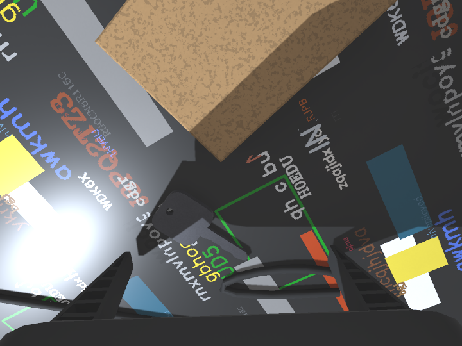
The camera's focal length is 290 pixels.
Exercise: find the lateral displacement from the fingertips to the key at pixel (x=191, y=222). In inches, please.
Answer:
0.8 inches left.
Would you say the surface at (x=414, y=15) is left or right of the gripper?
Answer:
Right.
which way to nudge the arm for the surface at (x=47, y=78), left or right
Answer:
Left.
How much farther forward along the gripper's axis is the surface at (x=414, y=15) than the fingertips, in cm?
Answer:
0.5 centimetres.
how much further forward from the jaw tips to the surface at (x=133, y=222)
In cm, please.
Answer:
0.6 centimetres.
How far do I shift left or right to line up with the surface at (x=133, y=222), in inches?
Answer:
1.9 inches left.
